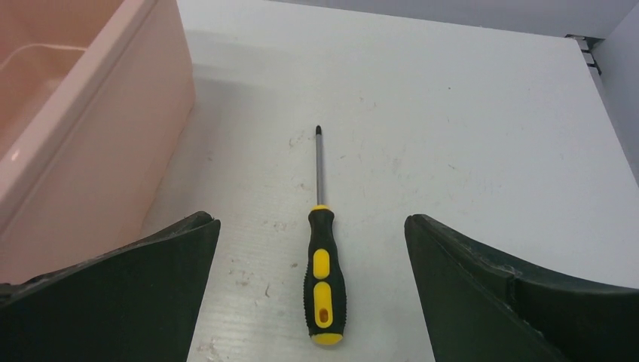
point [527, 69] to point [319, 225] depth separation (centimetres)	13.6
